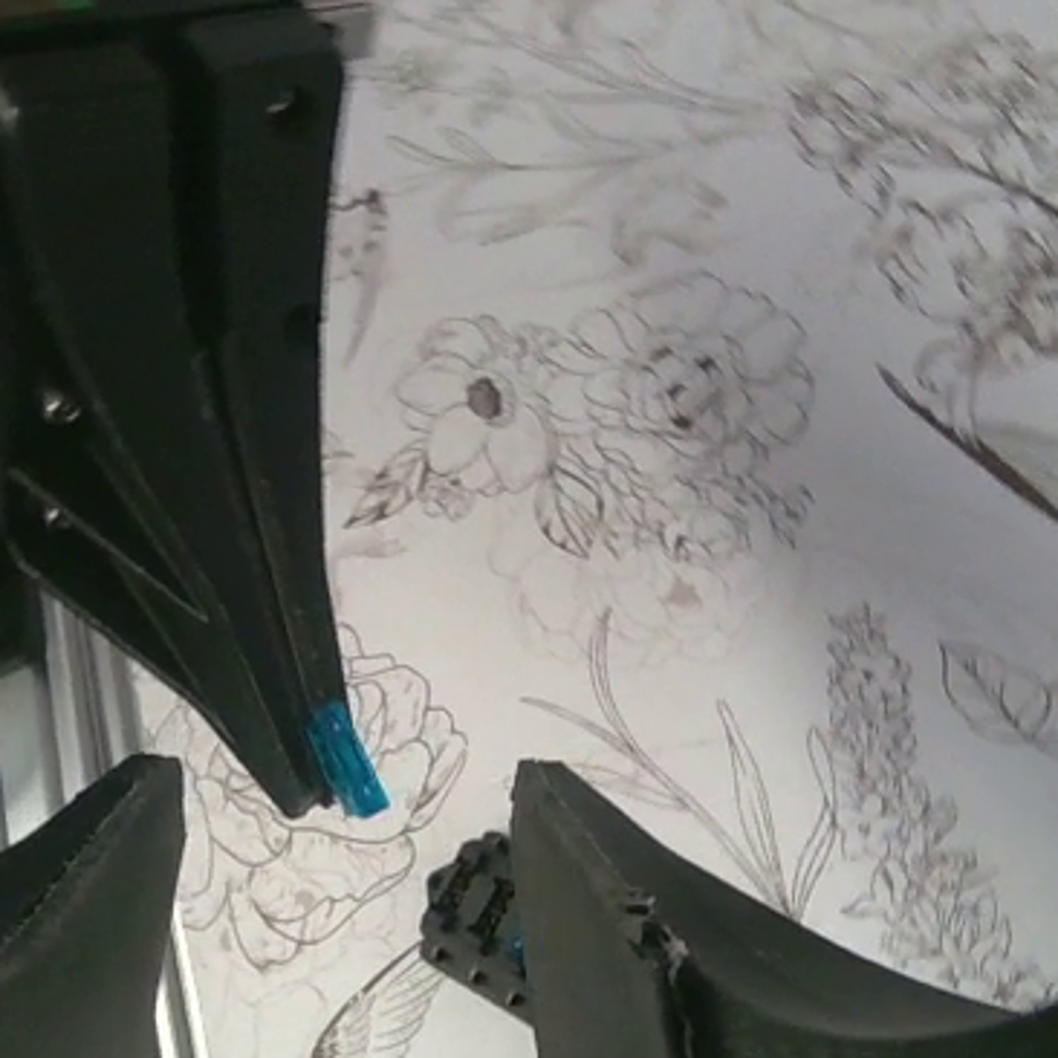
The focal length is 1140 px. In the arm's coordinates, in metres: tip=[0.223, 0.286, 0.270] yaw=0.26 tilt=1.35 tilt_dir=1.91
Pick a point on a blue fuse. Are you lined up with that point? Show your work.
Blue fuse: pixel (348, 767)
Spot straight below the gripper: (606, 1035)
Gap right in the picture: about -0.009 m
Gap up in the picture: about 0.016 m
Picture right, in the arm's axes = (cos(yaw), sin(yaw)) = (cos(0.26), sin(0.26)) = (0.966, 0.257)
Picture up, in the arm's axes = (-sin(yaw), cos(yaw)) = (-0.257, 0.966)
Move = gap right * picture right + gap up * picture up = -0.009 * (0.966, 0.257) + 0.016 * (-0.257, 0.966) = (-0.013, 0.013) m
New position = tip + move = (0.223, 0.286) + (-0.013, 0.013) = (0.210, 0.299) m
Distance to move = sqrt((-0.013)^2 + 0.013^2) = 0.018 m
Lined up (within 0.02 m)? 0.018 < 0.02, so yes
